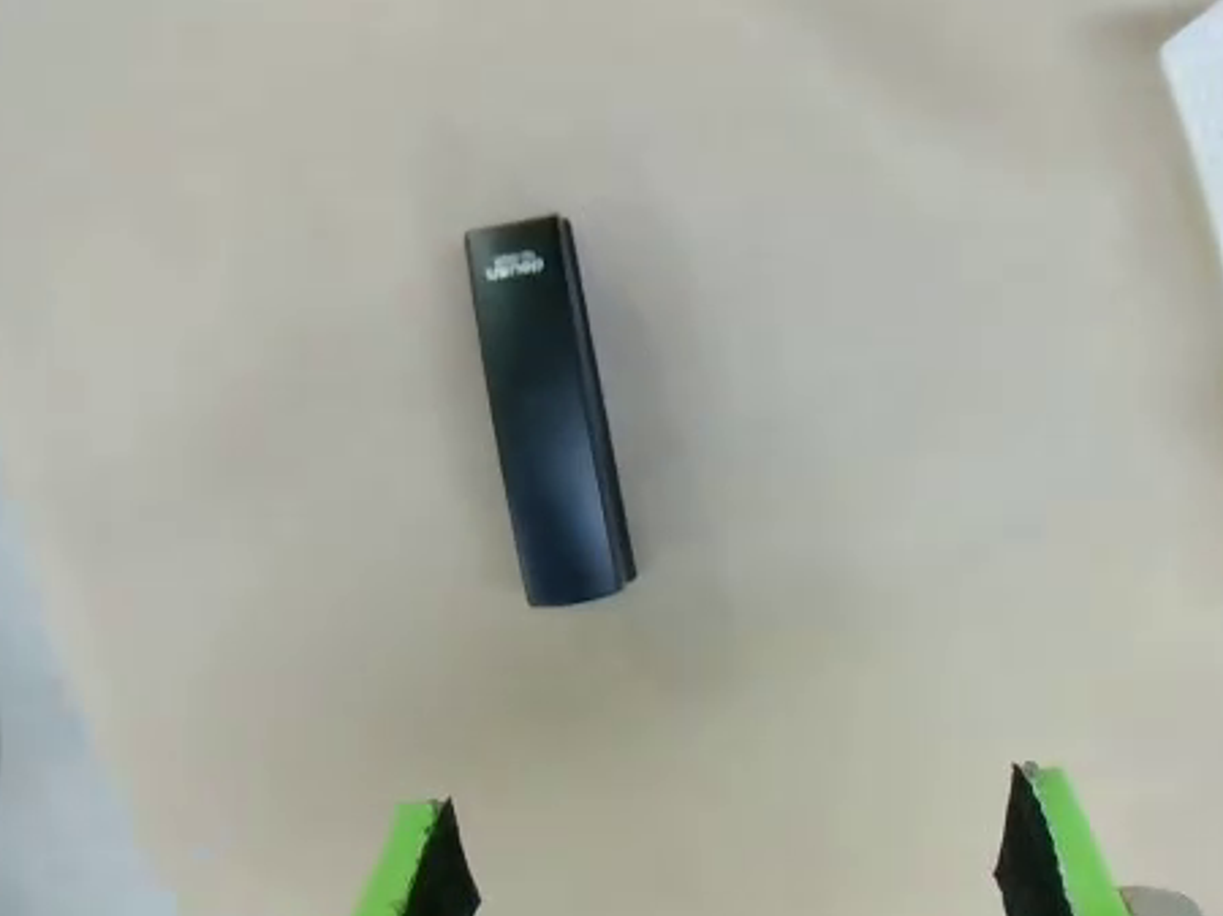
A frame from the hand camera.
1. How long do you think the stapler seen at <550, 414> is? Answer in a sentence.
The estimated length of the stapler seen at <550, 414> is 10.9 cm.
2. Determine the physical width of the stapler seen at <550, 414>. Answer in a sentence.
The real width of the stapler seen at <550, 414> is roughly 3.2 cm.
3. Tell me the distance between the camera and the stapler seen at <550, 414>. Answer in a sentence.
By my estimate, the stapler seen at <550, 414> is 27.3 cm from the camera.
